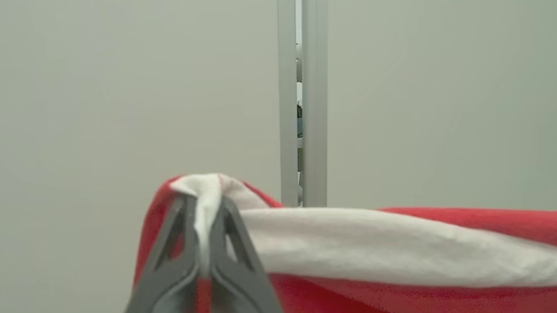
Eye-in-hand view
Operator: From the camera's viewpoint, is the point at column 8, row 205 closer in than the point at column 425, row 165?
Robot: Yes
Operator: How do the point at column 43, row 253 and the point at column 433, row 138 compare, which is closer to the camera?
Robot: The point at column 43, row 253
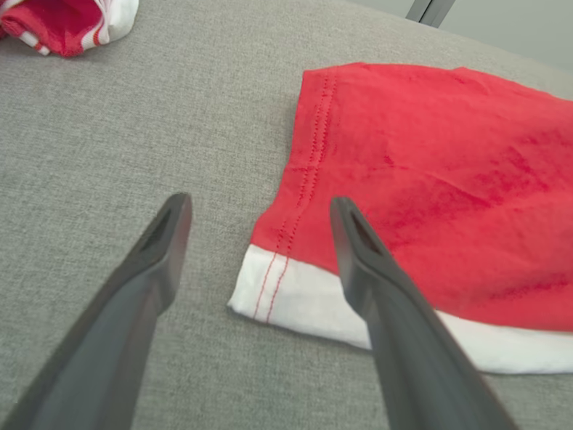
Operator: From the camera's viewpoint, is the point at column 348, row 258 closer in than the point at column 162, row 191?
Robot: Yes
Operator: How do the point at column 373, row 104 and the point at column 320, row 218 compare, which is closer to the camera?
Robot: The point at column 320, row 218
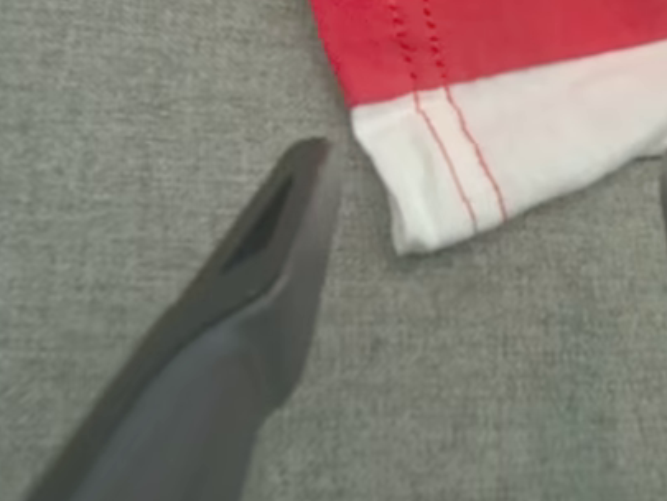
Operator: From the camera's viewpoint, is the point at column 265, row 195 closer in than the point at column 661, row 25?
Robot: Yes
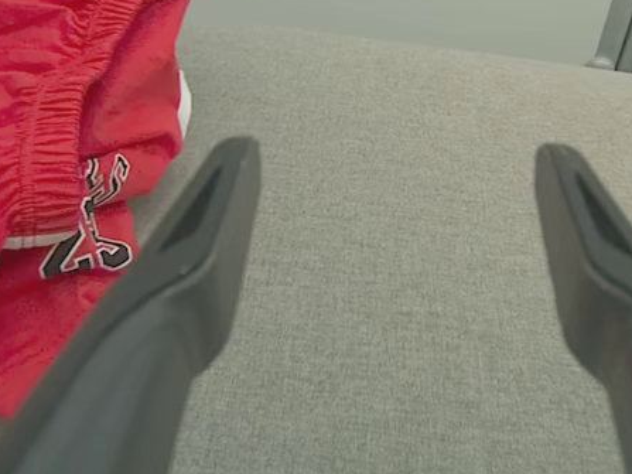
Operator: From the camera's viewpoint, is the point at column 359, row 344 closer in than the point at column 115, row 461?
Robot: No
